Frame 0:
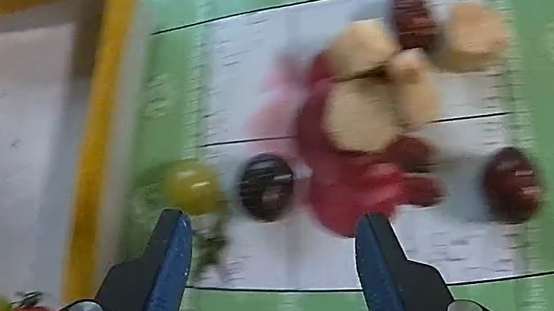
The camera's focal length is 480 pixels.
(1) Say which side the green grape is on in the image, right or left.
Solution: Left
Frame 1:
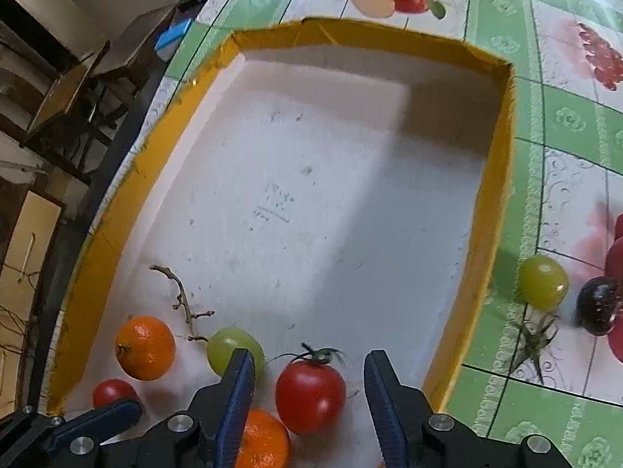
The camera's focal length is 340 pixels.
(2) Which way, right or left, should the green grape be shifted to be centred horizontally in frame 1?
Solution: Left
